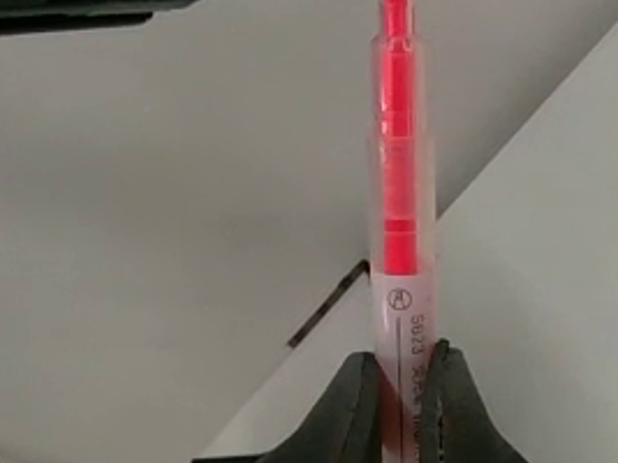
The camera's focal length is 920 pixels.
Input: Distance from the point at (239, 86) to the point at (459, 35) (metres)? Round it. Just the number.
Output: 0.15
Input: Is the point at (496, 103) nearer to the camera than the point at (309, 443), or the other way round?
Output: point at (309, 443)
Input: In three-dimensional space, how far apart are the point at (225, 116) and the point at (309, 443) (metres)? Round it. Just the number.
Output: 0.54
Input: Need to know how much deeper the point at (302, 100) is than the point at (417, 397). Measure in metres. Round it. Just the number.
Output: 0.51
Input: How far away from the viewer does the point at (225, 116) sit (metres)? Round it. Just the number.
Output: 0.63
